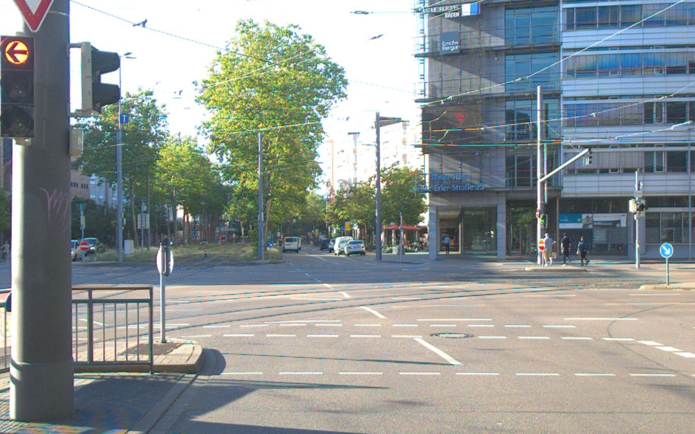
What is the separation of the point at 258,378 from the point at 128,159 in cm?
6846

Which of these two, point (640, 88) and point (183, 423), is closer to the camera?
point (183, 423)

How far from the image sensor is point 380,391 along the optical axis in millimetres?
8787

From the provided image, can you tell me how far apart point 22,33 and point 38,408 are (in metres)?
3.05

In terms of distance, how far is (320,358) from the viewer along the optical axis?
11.4 metres

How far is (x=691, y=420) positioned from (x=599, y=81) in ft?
183

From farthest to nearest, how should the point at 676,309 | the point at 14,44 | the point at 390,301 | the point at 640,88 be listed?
the point at 640,88 → the point at 390,301 → the point at 676,309 → the point at 14,44

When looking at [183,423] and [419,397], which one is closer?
[183,423]

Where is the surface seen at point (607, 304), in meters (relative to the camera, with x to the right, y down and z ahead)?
(6.08, 1.95, 19.93)

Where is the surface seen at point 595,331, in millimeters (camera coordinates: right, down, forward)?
(4321, 1898, 14893)

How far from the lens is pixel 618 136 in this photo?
197 feet

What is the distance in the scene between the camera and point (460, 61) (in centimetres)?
6309

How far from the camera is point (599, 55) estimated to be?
6044 cm

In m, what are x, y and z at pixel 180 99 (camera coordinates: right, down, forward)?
(-5.43, -3.66, 27.99)

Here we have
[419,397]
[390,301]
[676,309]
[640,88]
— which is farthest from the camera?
[640,88]

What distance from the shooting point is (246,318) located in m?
17.4

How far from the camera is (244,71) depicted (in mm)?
67113

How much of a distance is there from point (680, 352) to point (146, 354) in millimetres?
7488

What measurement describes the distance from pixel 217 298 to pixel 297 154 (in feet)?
177

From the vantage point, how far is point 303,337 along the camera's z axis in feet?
45.1

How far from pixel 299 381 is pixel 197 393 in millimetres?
1214

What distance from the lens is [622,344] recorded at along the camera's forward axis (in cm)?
1308

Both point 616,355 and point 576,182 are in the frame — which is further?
point 576,182
